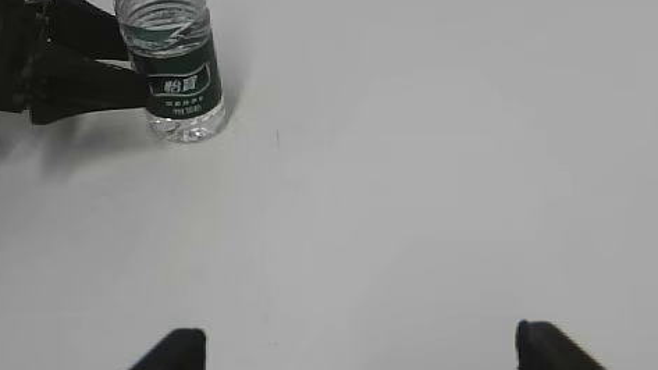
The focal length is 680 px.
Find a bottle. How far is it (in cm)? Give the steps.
Position in the image: (170, 49)
Edges: (125, 43), (210, 21)
Span in the image = sqrt((210 - 125)^2 + (43 - 21)^2) = 88 px
Real span: about 5.6 cm
Distance from the camera = focal length * real span / span in the image = 680 * 5.6 / 88 = 43.3 cm
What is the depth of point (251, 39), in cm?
58.5
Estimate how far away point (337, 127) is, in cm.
51.9
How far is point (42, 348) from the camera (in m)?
0.388
